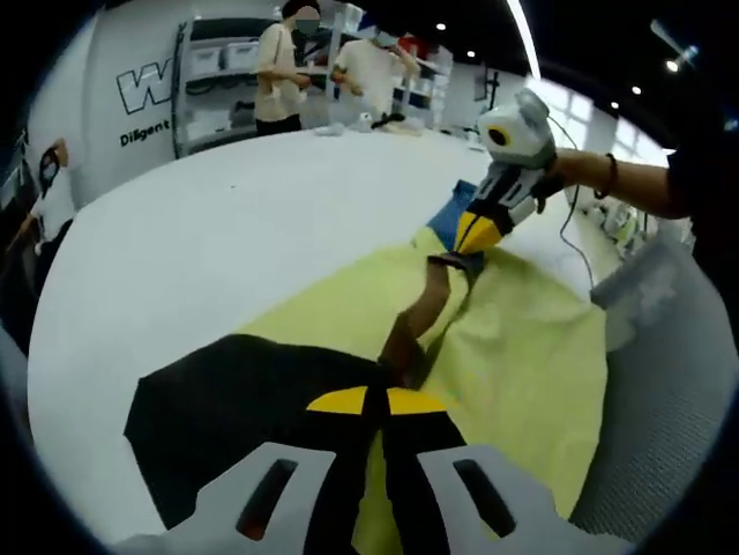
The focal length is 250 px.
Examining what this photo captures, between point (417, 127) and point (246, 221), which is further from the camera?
point (417, 127)

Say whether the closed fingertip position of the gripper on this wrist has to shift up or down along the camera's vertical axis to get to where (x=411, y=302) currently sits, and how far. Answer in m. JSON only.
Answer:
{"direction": "up", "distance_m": 0.030}

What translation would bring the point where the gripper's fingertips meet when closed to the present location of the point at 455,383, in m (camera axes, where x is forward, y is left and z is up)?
(0.025, -0.057, -0.022)

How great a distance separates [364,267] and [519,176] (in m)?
0.20

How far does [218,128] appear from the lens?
60.15 inches

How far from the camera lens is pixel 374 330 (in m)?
0.17

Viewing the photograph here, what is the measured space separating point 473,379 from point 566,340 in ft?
0.42

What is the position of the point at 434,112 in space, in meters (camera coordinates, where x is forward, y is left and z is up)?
(3.829, -1.145, 3.120)

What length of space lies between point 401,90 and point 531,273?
3.89m

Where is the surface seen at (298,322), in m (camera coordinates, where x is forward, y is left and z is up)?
(0.172, 0.056, -0.033)

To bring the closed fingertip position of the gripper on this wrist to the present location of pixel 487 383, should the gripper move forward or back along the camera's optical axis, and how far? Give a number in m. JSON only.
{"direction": "forward", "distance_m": 0.026}

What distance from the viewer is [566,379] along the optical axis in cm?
15.3

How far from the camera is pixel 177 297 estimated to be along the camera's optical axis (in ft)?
0.57

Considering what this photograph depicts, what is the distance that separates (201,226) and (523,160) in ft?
1.33

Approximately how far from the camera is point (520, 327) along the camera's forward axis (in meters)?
0.19

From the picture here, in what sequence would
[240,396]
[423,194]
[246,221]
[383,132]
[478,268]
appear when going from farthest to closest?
[383,132]
[423,194]
[246,221]
[478,268]
[240,396]

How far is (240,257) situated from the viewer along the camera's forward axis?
23.0 cm

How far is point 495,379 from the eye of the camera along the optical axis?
153mm

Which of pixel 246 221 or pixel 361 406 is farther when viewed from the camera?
pixel 246 221

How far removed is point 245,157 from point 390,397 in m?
0.71

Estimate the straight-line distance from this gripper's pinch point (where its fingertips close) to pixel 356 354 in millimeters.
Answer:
36

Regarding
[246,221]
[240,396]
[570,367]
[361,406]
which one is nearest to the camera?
[361,406]

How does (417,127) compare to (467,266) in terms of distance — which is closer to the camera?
(467,266)

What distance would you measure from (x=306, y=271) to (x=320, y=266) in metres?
0.01

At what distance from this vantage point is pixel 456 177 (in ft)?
1.85

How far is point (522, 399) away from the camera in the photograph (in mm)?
141

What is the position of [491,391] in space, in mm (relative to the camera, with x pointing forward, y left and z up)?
(146, -82, -81)
